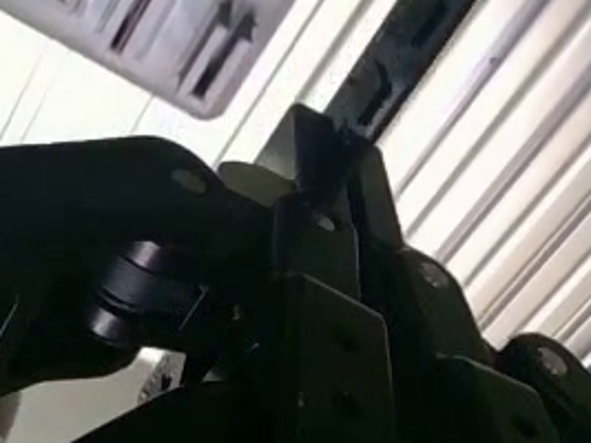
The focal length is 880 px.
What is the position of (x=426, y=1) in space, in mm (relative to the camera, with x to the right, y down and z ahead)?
(21, -35, 138)

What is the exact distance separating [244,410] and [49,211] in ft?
0.098

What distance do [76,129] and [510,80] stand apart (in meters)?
0.187

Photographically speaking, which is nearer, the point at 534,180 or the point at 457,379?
the point at 457,379

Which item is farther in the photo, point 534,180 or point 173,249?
point 534,180

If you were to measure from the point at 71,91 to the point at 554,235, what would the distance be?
0.226 metres

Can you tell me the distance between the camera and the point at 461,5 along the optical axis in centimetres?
13.3

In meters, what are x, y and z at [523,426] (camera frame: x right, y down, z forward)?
(0.024, 0.021, 0.091)

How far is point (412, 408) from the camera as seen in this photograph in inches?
4.05

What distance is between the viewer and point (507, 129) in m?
0.379

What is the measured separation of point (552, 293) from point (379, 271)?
31.9 cm

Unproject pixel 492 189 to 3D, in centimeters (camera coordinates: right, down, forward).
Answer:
(8.9, -1.5, 39.4)

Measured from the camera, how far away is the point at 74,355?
102 millimetres

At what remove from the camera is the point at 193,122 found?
0.376m

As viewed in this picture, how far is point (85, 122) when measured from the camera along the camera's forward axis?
375 millimetres

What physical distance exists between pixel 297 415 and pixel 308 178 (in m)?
0.063

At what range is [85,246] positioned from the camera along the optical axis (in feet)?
0.321

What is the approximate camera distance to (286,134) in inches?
5.86

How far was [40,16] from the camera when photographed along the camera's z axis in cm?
34.2

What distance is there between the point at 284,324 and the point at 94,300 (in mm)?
27
